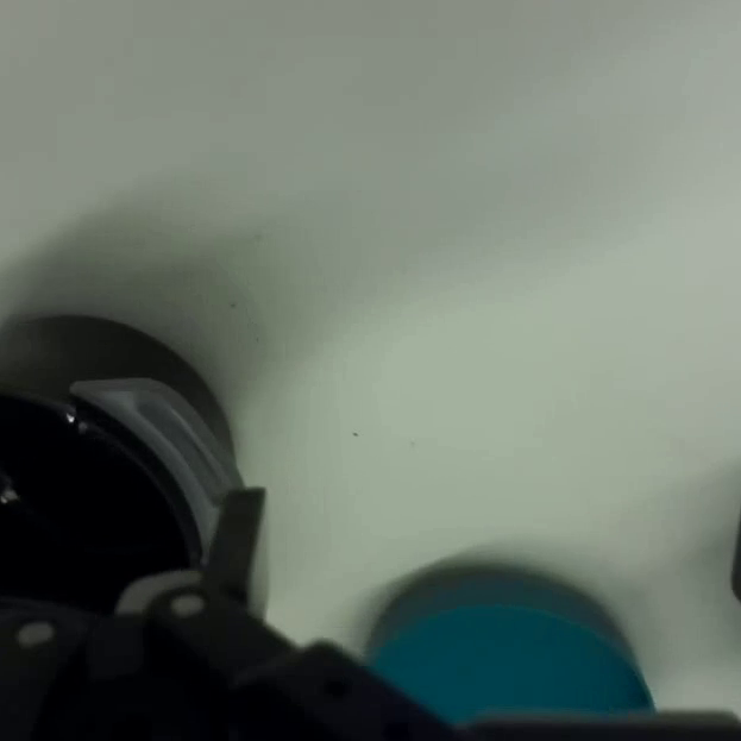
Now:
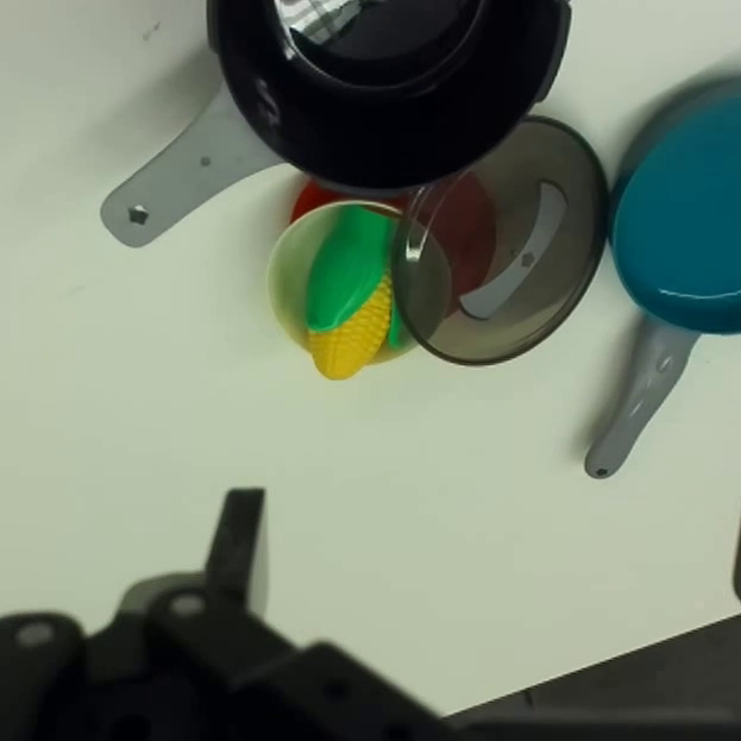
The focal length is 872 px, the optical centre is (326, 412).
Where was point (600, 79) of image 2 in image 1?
[342, 551]
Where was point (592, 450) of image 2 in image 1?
out of view
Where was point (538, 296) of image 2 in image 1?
out of view
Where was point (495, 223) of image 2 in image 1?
hidden
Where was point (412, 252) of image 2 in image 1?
hidden
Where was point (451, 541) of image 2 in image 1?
out of view
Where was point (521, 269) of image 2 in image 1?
out of view
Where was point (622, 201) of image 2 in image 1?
hidden
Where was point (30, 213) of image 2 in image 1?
out of view
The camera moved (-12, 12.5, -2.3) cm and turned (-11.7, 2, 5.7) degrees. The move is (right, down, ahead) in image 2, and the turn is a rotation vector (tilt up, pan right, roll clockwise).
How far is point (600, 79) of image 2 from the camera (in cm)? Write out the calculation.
Match in image 1: (342, 551)
Lens distortion: small
Without the rotation = (342, 551) rotated by (11.7, -2, -5.7) degrees = (316, 371)
Shift in y = 371 - 79 = 292 px
Pixels from centre = 371 - 412 = -41 px
Depth = (focal length · move down - pixels from centre · move ahead) / shift = (872 · 12.5 - (-41) · (-2.3)) / 292 = (10900 - 94.3) / 292 = 10805.7 / 292 = 37.0 cm
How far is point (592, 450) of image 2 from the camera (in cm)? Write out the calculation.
Match in image 1: out of view, so can't triangulate
Depth by eye ≈ 46.4 cm
